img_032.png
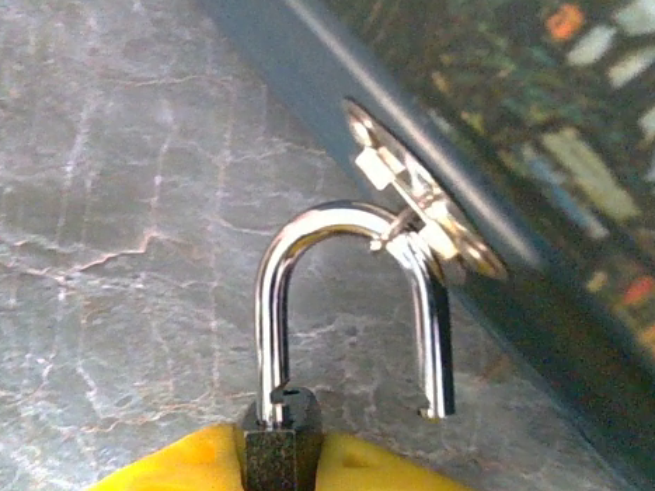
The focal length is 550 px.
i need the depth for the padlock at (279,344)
0.077 metres

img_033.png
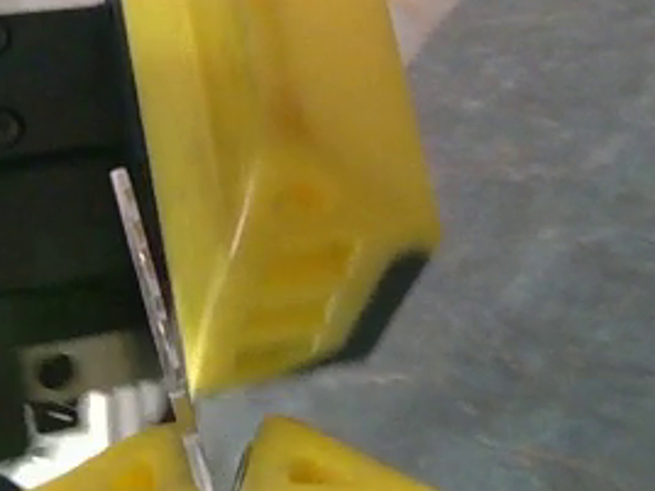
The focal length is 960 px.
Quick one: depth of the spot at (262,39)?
0.082 metres

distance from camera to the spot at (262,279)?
0.095 metres

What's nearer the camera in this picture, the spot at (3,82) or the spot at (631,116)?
The spot at (3,82)

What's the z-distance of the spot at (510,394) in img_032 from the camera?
0.112 metres

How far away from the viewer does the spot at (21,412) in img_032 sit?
0.118 metres

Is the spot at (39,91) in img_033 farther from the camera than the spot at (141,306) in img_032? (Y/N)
Y

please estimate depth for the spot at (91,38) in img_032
0.125 metres

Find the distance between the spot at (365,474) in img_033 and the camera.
0.083 metres

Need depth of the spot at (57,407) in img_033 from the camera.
0.146 metres

